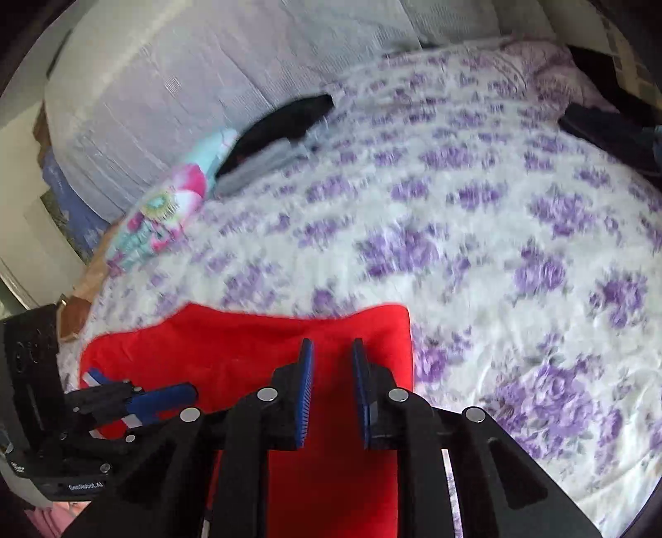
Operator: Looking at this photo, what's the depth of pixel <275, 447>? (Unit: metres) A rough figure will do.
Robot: The camera is 0.07 metres from pixel <275, 447>.
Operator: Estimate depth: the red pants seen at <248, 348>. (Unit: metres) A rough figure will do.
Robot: Maybe 0.18 metres.
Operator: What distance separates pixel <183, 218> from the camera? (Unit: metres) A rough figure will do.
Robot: 0.46 metres, roughly.
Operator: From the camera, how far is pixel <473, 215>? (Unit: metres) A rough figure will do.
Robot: Pixel <473, 215> sits about 0.19 metres away.
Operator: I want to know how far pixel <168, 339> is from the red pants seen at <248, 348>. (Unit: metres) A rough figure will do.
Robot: Estimated: 0.13 metres.
